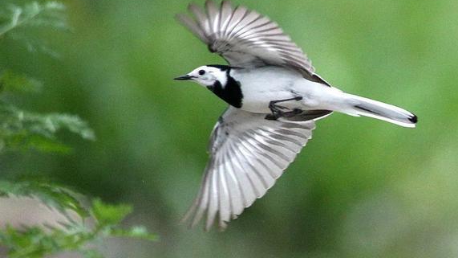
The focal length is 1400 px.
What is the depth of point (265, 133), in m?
1.153
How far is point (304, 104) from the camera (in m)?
1.019
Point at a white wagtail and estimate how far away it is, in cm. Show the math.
Position in the image: (259, 106)
Opposite edges: (249, 205), (266, 17)
Apparent span = √((266 − 249)² + (205 − 17)²) = 189 px
Physical span ≈ 13.8 cm
Distance = focal length × physical span / apparent span = 1400 × 13.8 / 189 = 102.2 cm
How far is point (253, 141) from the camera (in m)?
1.156
